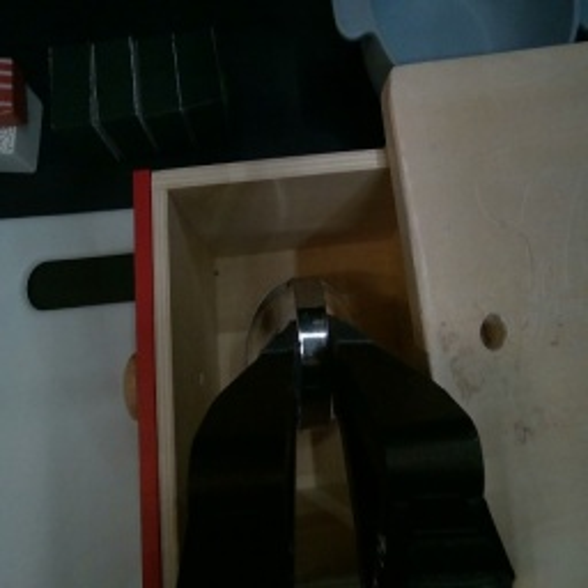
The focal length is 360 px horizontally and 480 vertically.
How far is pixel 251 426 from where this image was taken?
0.08m

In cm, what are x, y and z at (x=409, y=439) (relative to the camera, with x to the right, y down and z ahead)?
(2.4, 2.2, 7.3)

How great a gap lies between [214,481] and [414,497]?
4.0 centimetres

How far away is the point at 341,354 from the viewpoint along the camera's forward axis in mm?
109

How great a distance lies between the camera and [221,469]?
72 millimetres

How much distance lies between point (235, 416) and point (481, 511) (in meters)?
0.05

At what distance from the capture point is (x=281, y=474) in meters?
0.07

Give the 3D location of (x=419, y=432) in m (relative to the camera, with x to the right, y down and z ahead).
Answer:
(0.026, 0.021, 0.074)

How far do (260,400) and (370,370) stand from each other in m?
0.03

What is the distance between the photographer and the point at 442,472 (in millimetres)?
71

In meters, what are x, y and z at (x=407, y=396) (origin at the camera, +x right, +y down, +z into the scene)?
(0.027, 0.018, 0.085)

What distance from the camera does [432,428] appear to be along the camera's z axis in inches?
2.92

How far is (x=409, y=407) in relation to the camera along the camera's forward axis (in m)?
0.08

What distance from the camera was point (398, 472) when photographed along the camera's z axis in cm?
7.1

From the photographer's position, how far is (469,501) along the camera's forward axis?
71mm
